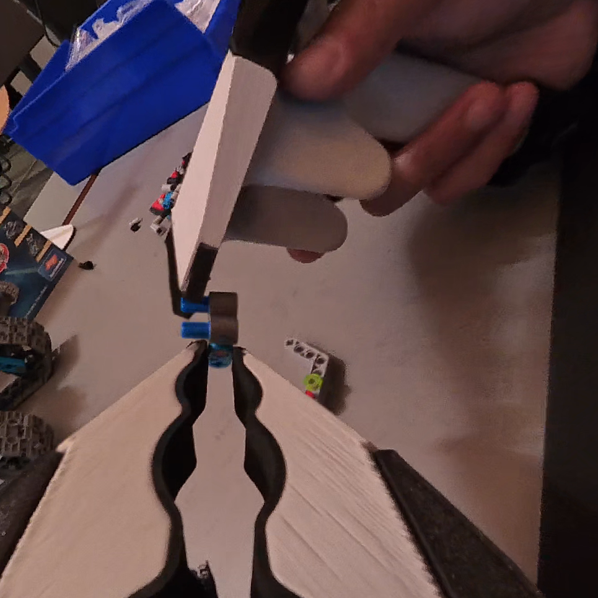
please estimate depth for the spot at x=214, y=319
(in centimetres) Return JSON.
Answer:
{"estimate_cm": 14.0}
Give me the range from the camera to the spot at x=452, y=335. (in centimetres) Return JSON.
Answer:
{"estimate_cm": 21.8}
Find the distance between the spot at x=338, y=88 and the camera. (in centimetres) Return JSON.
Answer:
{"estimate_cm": 16.7}
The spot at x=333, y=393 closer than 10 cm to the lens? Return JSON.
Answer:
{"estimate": false}
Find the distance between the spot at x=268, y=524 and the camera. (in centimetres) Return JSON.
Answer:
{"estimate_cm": 7.4}
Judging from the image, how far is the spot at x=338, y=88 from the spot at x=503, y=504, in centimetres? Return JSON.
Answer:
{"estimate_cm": 13.9}
